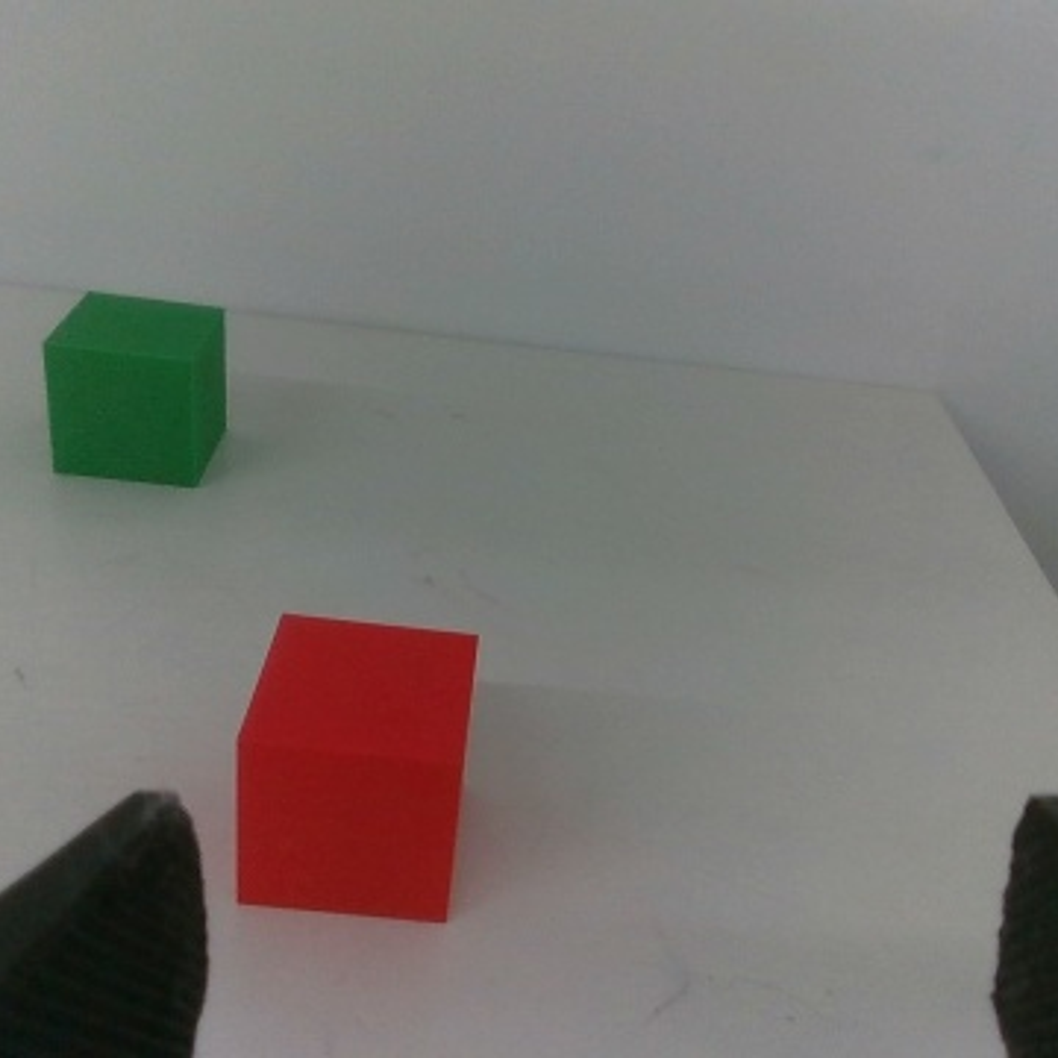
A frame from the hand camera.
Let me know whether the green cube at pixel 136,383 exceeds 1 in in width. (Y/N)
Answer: Y.
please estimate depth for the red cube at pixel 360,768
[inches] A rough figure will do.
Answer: About 12 in.
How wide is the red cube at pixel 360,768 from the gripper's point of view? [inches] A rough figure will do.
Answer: About 2 in.
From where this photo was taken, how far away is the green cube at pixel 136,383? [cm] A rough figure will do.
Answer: About 47 cm.
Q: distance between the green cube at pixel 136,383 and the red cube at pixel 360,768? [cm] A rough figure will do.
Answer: About 23 cm.
